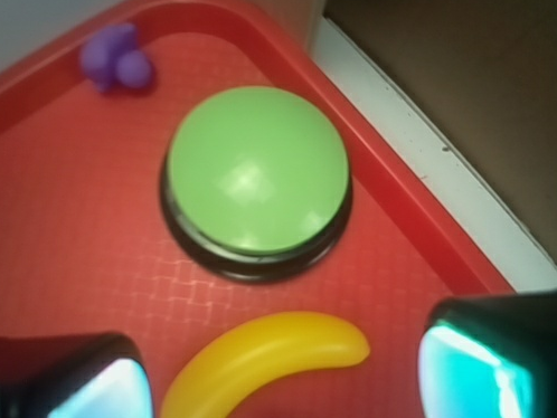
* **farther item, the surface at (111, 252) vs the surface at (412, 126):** The surface at (412, 126).
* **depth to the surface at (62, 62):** 17.8 centimetres.
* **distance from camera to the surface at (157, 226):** 16.9 centimetres.
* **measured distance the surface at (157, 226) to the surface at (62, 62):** 9.5 centimetres.
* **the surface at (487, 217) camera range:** 18.7 centimetres.
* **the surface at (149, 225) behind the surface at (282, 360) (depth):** 3.3 centimetres.
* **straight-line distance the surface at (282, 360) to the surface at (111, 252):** 8.9 centimetres.
